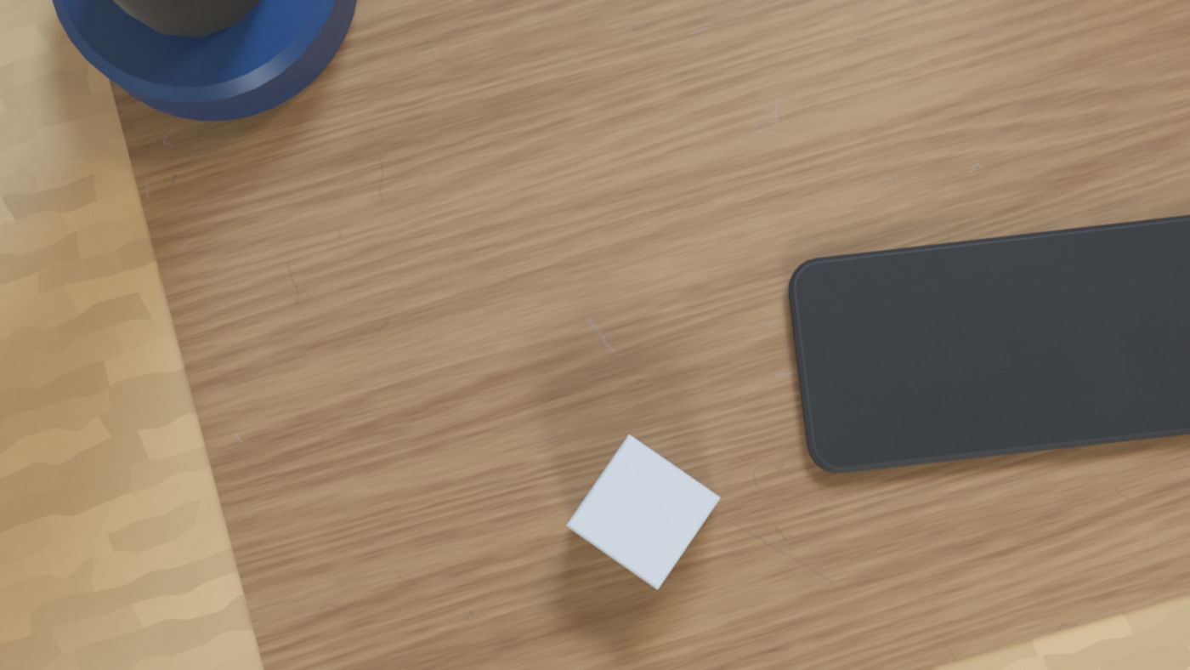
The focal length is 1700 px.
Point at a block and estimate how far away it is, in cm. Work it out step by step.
Location: (643, 512)
Opposite edges: (612, 557), (674, 466)
Apparent span = √((674 - 612)² + (557 - 466)²) = 110 px
Real span ≈ 3.4 cm
Distance = focal length · real span / apparent span = 1700 · 3.4 / 110 = 52.5 cm
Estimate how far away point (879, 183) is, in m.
0.56
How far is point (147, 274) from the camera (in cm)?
57.1
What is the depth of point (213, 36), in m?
0.54
